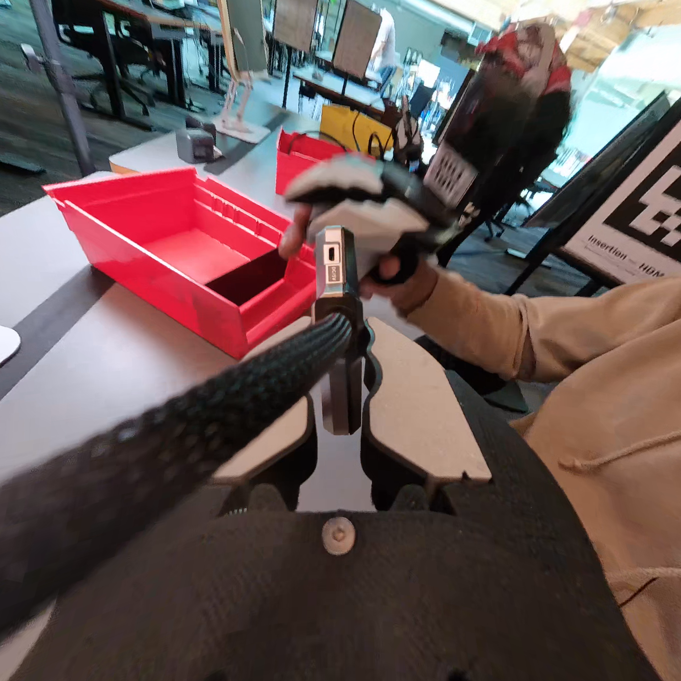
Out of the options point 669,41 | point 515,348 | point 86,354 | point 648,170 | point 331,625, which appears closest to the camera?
point 331,625

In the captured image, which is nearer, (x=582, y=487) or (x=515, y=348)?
(x=582, y=487)

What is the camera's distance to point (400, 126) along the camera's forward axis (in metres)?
0.930

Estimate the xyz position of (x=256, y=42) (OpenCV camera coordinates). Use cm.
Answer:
(-26.0, -92.8, 88.9)

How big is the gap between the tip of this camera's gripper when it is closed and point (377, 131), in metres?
1.511

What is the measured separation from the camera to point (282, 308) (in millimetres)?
381

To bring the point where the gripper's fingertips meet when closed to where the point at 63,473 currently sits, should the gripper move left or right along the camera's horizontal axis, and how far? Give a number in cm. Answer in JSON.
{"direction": "left", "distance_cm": 3.5}

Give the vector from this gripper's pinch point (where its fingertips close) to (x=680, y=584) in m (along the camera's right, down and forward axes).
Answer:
(0.260, 0.195, 0.074)

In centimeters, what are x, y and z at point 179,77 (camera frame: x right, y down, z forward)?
(-171.1, -280.1, 303.9)

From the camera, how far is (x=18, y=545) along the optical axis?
0.032m

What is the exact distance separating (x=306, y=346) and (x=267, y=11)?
763.8 cm

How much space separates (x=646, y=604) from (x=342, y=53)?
8.909ft

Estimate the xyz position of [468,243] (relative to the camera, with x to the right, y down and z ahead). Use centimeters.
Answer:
(133.2, -100.8, 296.8)

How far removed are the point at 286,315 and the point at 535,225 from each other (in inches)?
30.97

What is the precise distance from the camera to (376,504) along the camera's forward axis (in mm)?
298

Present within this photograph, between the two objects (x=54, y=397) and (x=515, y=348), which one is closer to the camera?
(x=54, y=397)

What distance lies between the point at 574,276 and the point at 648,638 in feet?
12.796

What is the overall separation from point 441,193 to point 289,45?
246.0 cm

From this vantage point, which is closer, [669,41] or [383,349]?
[383,349]

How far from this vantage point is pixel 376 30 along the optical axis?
182.4 cm

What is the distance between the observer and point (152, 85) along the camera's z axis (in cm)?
333.6

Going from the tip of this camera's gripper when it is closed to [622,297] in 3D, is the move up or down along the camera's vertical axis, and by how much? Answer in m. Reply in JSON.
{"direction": "up", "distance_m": 0.045}

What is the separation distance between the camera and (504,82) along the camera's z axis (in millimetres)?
174

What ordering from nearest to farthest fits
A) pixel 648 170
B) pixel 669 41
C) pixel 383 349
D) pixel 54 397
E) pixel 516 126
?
1. pixel 383 349
2. pixel 516 126
3. pixel 54 397
4. pixel 648 170
5. pixel 669 41

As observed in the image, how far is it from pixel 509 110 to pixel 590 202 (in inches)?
22.99

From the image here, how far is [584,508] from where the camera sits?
309 millimetres

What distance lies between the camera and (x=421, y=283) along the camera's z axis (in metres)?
0.310
